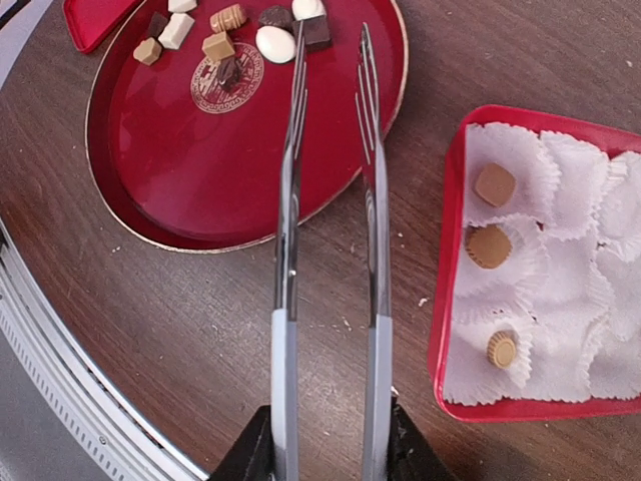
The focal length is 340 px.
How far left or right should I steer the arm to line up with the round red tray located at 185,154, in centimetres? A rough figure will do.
12 cm left

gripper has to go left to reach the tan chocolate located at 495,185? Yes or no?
No

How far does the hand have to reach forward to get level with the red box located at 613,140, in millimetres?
118 mm

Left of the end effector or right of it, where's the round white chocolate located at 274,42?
Left

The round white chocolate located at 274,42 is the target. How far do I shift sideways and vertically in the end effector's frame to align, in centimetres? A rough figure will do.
4 cm left / 13 cm up

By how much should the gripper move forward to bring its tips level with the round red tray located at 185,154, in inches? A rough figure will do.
8 in

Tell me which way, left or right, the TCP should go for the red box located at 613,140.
Right

